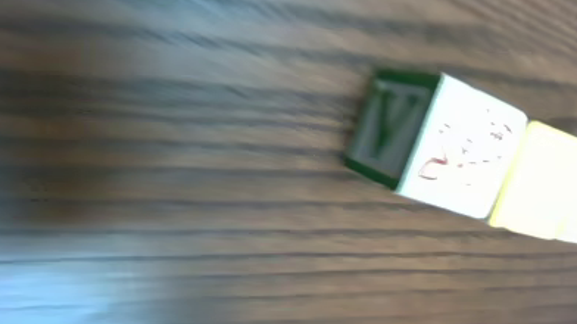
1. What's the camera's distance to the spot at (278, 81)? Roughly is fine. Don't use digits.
thirteen centimetres
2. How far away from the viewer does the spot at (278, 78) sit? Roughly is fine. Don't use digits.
thirteen centimetres
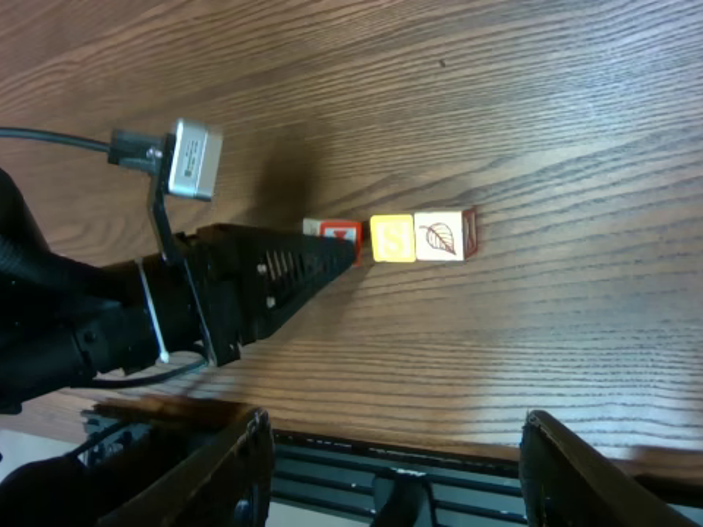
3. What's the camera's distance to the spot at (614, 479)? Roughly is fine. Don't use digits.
six centimetres
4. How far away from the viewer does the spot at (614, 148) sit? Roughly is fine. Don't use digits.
twenty-five centimetres
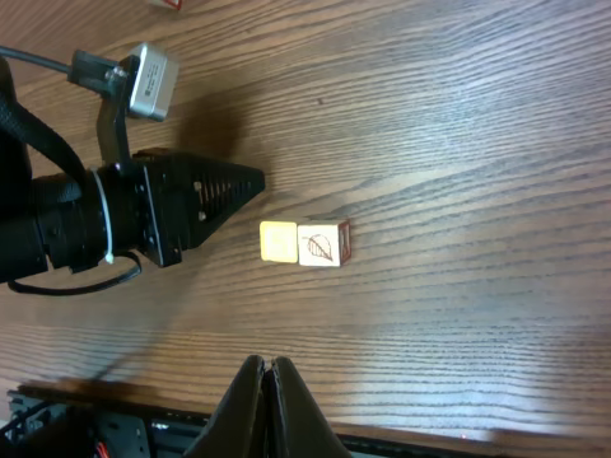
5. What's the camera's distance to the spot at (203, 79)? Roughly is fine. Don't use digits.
thirty-five centimetres
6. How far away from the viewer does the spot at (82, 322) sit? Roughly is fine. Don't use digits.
forty-five centimetres
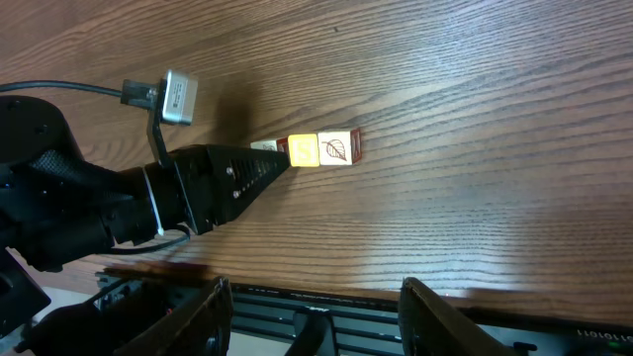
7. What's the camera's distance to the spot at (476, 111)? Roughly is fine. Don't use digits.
twenty-six centimetres
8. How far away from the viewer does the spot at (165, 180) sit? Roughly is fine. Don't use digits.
twenty-five centimetres
